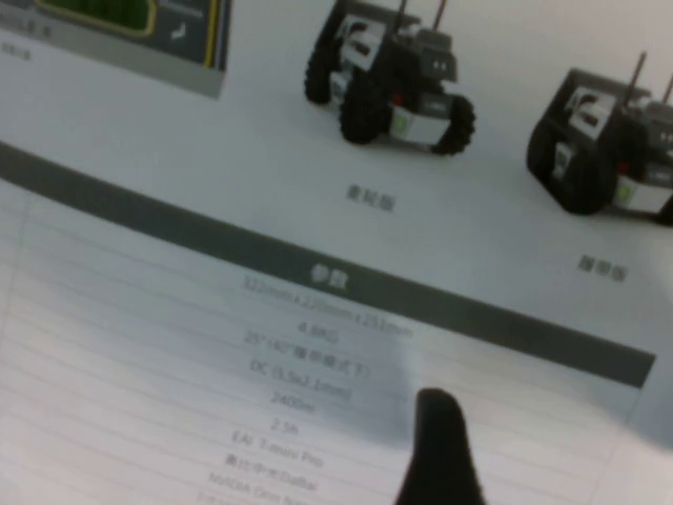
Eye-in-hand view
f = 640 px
(1) How far would I have to move to get from the page at (x=315, y=200) to the spot at pixel (x=431, y=129) in a straight line?
Solution: roughly 0.025 metres
(2) Range to the spot at pixel (x=41, y=475)?
Solution: roughly 0.142 metres
(3) distance camera the page at (x=315, y=200)
Solution: roughly 0.123 metres
(4) Find the distance between the spot at pixel (x=41, y=475) and the spot at pixel (x=315, y=187).
Solution: roughly 0.089 metres
(5) Judge whether the spot at pixel (x=513, y=56) lies more than 0.063 metres away from the camera.
Solution: yes
(6) How far from the spot at pixel (x=654, y=176) is the spot at pixel (x=188, y=17)?
Solution: roughly 0.091 metres
